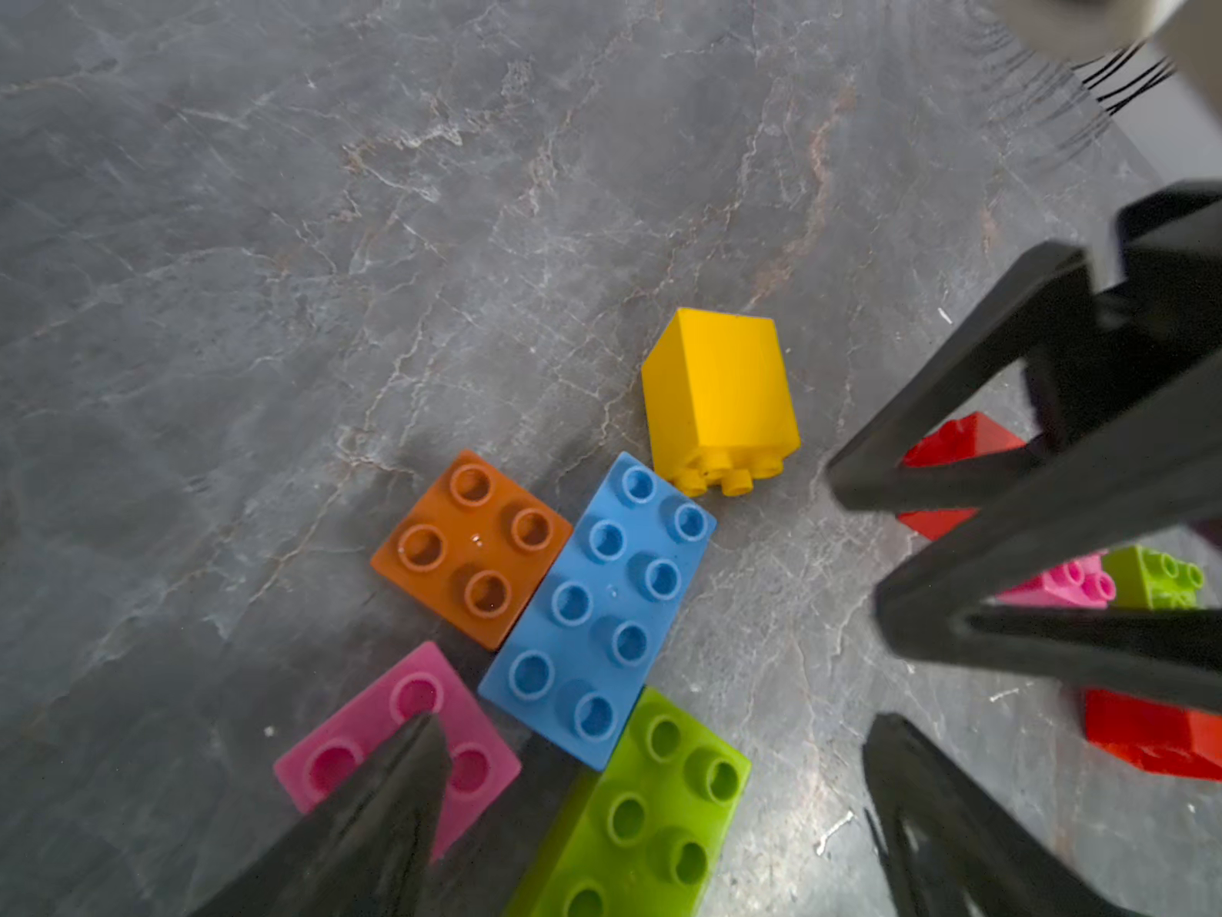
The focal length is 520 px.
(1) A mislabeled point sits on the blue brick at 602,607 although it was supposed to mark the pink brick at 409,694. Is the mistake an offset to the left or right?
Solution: right
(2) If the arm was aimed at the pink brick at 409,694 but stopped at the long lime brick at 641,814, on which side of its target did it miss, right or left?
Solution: right
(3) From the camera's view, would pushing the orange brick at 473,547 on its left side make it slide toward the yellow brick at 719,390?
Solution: yes
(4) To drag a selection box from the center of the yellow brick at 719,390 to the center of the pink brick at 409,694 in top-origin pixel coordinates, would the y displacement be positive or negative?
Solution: positive
